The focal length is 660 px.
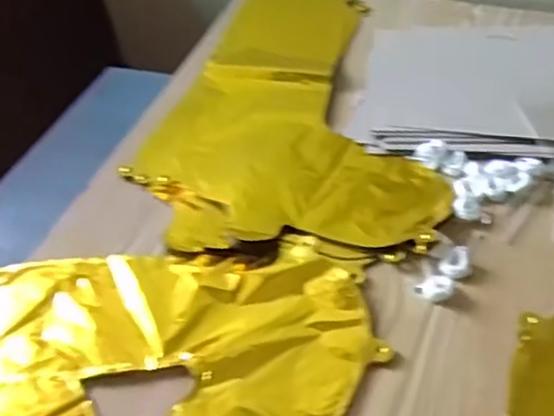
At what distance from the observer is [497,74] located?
63.1 centimetres

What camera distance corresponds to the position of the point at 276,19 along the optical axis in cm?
76.2

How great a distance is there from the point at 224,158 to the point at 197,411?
23.9 cm

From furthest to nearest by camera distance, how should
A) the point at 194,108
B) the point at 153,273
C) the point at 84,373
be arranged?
the point at 194,108 > the point at 153,273 > the point at 84,373

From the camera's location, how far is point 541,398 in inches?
15.87

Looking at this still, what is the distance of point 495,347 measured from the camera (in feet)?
1.42

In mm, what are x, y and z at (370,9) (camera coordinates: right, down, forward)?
(112, -235, 770)

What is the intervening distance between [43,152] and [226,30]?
244 millimetres

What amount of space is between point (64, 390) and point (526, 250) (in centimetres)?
34.5

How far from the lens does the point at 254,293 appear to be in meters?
0.49

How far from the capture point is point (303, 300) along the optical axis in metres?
0.48

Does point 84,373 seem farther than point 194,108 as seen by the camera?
No

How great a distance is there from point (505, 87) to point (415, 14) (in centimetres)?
18.4

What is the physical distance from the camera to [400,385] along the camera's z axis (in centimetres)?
42.3

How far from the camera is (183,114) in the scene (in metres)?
0.65

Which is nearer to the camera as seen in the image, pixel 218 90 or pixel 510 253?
pixel 510 253

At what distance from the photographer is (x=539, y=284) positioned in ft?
1.53

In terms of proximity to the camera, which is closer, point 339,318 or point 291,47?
point 339,318

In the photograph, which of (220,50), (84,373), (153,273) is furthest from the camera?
(220,50)

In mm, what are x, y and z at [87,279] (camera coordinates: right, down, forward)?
(-144, 55, 514)

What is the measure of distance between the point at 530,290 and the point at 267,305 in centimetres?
19.0

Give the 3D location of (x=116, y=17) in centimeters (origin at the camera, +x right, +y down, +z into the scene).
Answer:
(-26.9, -32.2, 113.1)

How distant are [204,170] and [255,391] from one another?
0.725 feet
